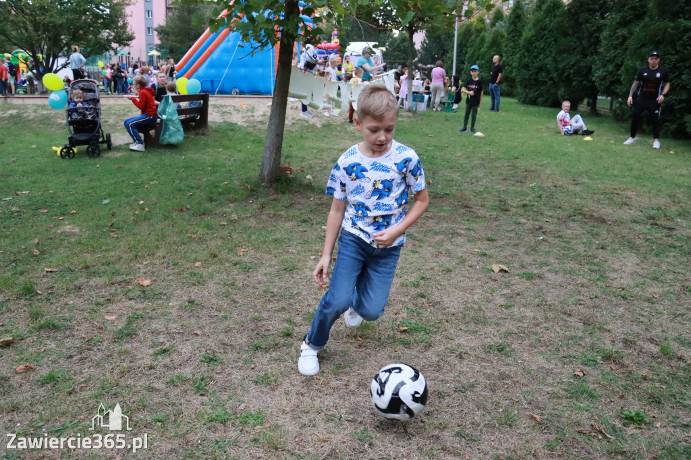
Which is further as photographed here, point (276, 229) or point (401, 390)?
point (276, 229)

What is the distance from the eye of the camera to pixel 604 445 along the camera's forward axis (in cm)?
299

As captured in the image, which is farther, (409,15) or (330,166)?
(330,166)

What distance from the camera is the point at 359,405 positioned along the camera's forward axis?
335cm

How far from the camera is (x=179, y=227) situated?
6.71 m

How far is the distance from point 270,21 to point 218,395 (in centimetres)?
475

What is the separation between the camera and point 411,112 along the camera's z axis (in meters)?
19.5

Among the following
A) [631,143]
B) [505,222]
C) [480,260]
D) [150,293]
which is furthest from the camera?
[631,143]

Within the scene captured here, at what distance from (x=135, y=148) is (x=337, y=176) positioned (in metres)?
9.11

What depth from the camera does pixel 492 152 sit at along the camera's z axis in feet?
40.3

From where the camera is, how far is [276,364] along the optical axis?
12.4ft

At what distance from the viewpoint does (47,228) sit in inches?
257

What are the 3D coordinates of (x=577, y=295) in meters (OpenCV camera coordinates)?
(2.23, 0.63, 5.02)

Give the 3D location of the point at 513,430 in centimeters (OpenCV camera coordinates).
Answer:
(100, 120, 312)

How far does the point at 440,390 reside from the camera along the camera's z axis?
3531 mm

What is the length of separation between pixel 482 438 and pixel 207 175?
7363 mm

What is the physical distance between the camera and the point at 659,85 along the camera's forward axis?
12.6 m

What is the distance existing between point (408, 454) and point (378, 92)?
83.4 inches

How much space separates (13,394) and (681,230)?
758 centimetres

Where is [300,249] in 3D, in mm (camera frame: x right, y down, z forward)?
(-525, 233, 6121)

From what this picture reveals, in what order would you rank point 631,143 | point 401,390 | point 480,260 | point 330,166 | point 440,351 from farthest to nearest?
point 631,143, point 330,166, point 480,260, point 440,351, point 401,390

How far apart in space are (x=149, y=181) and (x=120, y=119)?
6.18 metres

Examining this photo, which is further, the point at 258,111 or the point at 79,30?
the point at 79,30
